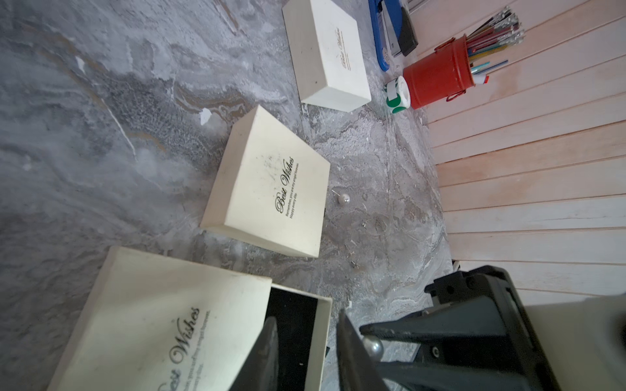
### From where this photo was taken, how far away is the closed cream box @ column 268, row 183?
Around 5.6 inches.

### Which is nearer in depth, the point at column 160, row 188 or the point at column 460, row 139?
The point at column 160, row 188.

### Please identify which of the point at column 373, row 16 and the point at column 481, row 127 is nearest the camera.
The point at column 373, row 16.

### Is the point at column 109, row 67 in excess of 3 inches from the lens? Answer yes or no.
Yes.

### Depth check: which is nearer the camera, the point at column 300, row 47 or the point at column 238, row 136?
The point at column 238, row 136.

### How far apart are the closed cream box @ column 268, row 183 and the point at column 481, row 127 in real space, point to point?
Around 26.3 inches.

